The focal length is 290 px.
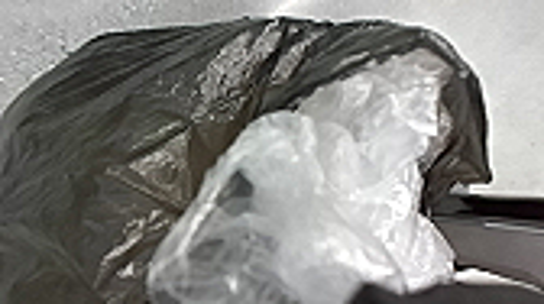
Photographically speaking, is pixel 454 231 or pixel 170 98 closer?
pixel 170 98

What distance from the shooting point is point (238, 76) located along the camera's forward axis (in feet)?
0.461

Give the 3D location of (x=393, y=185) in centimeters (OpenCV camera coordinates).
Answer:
(5.6, 1.6, 13.5)

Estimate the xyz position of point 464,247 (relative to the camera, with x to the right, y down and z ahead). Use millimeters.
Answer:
(165, 82, 251)

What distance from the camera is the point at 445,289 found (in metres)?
0.066

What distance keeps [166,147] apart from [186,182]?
0.019 metres

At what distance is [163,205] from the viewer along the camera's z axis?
0.135m

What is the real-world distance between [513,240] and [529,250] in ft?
0.039

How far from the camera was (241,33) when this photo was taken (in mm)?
142

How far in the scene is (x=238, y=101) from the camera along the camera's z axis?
0.468 feet

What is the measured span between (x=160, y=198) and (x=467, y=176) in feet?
0.563

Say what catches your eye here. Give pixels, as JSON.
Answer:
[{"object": "dark trash bag", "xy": [105, 147]}]

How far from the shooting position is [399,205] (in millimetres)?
136

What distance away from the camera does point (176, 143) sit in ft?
0.451

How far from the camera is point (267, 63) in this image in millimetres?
143

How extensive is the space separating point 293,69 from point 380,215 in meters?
0.079
